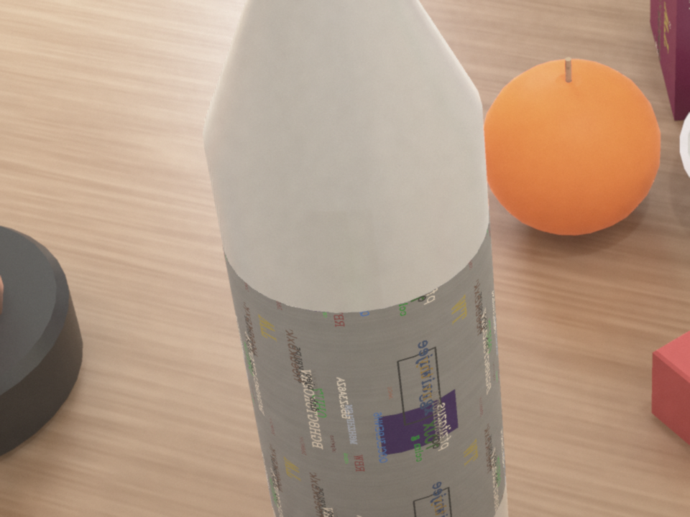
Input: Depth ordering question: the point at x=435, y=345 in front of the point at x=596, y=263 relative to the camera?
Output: Yes.
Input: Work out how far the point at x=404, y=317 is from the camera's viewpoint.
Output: 50.5cm.
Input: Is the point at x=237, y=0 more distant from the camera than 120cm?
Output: No.
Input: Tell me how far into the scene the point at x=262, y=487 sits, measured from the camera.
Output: 65.8cm.
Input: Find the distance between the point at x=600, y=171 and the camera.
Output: 69.8cm.
